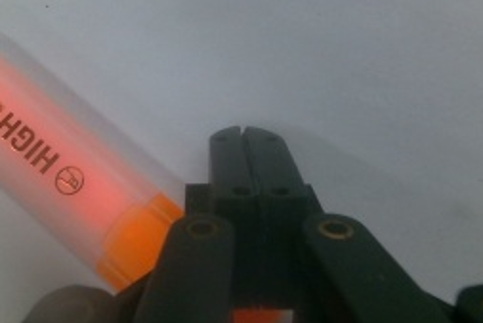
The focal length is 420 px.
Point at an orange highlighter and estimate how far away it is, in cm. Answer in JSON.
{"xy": [109, 215], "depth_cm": 10.0}
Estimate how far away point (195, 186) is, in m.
0.09
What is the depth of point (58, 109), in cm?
11.4
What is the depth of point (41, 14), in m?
0.13
